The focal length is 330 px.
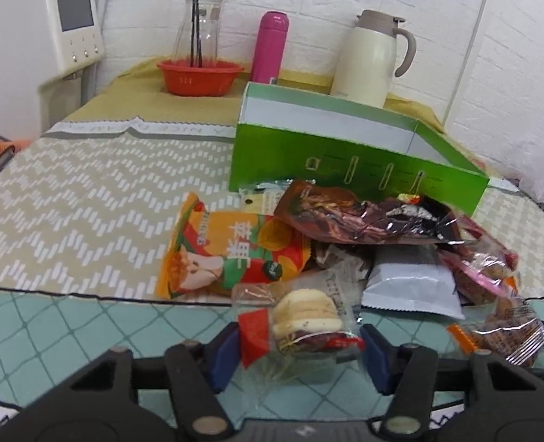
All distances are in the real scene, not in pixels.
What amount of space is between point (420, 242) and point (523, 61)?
1003mm

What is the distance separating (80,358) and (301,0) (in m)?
0.795

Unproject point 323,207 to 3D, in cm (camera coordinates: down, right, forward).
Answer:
(-1.0, 3.8, 24.2)

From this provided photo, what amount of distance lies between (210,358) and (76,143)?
0.380 m

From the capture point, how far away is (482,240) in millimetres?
226

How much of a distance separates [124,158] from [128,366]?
12.08 inches

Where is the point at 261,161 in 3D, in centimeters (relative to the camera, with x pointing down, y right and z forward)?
(-5.3, -1.0, 29.3)

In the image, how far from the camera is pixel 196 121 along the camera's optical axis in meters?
0.469

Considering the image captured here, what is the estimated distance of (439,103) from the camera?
0.815m

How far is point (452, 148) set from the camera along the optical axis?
382 millimetres

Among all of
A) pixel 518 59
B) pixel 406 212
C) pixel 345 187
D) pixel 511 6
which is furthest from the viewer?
pixel 518 59

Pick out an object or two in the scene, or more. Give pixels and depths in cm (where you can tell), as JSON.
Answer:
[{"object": "table", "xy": [56, 332], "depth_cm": 15.3}, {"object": "clear-wrapped biscuit snack", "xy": [305, 325]}, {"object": "red basket", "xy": [200, 76], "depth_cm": 57.0}, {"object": "glass carafe", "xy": [203, 31]}, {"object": "green box", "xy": [342, 168], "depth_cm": 29.8}]

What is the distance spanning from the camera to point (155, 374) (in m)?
0.088

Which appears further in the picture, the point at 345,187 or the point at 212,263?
the point at 345,187

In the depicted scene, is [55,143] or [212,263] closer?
[212,263]

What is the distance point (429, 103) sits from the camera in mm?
814

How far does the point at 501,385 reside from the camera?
0.223 ft

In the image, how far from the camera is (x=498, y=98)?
80.0cm
